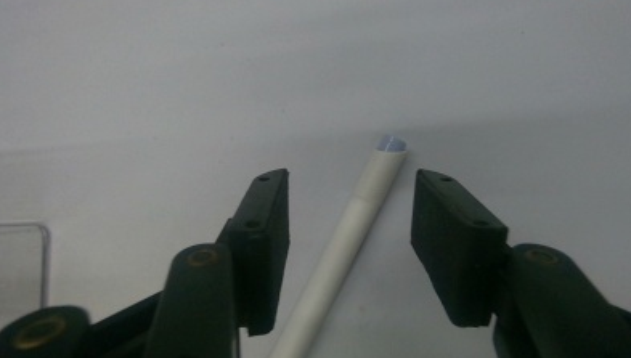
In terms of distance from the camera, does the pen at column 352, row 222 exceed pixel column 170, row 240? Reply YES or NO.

NO

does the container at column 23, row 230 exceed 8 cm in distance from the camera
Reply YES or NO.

YES

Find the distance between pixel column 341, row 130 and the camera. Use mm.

155

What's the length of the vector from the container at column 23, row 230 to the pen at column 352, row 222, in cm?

18.0

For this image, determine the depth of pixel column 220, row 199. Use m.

0.165

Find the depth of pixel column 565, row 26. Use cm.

13.8

